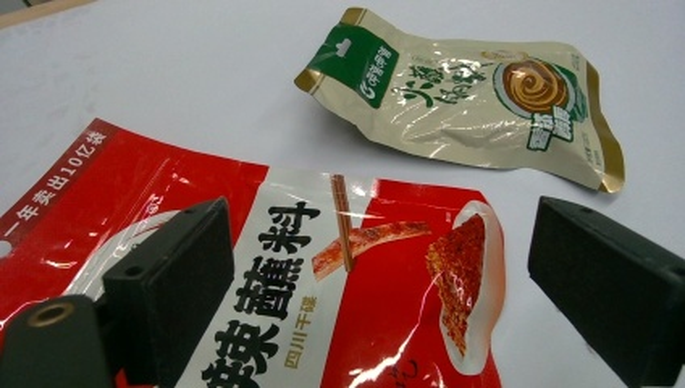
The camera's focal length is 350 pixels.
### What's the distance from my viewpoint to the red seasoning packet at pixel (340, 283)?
Its depth is about 13.6 centimeters.

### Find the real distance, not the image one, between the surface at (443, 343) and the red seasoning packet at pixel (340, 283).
About 4.3 centimeters.

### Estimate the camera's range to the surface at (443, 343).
The camera is 12.1 centimeters from the surface at (443, 343).

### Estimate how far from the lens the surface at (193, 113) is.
Roughly 22.5 centimeters from the viewpoint.

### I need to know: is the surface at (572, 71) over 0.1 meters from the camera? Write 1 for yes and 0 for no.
1

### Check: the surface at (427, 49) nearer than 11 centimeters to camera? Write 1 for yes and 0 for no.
0

